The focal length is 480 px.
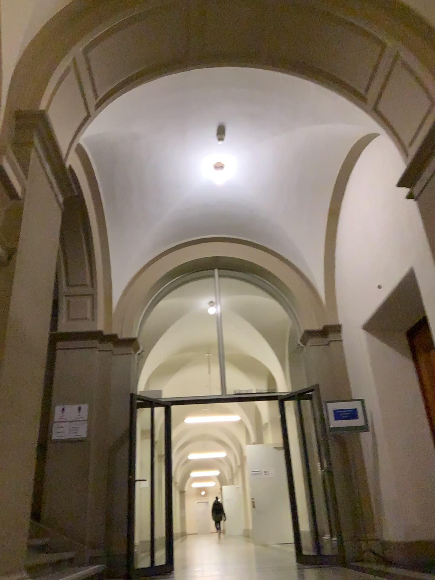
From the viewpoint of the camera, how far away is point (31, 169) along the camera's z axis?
3115 mm

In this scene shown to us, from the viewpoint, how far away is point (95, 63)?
3945 millimetres

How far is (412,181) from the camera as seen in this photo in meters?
3.97

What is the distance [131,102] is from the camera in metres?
4.82

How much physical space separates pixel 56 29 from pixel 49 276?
71.8 inches

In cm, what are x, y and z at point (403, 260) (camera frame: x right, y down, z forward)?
(188, -24, 486)

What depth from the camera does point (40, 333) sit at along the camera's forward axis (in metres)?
3.08

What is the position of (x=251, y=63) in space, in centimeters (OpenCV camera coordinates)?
(33, -207, 453)

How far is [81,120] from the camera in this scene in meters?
4.07

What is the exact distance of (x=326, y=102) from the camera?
4.93 m

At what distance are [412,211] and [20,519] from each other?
4123 millimetres

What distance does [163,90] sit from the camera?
488 centimetres

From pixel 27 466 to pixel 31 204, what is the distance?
157 centimetres

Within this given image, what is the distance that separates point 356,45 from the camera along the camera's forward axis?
13.3ft

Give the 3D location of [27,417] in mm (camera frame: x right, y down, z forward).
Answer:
(-1078, 757, 2750)

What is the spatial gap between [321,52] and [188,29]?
1205 millimetres
